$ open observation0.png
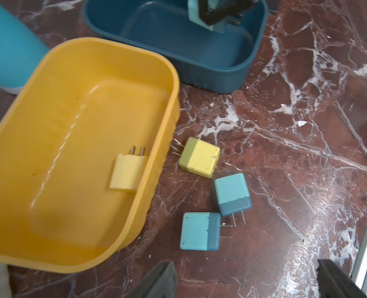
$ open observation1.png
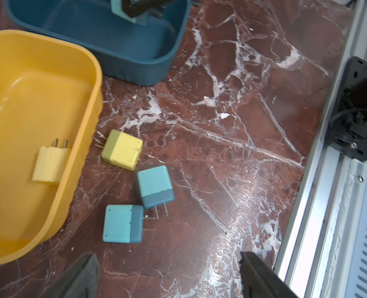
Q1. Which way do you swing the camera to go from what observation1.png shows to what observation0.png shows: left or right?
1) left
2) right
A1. 1

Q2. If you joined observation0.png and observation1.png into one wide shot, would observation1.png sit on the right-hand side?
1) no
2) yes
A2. 2

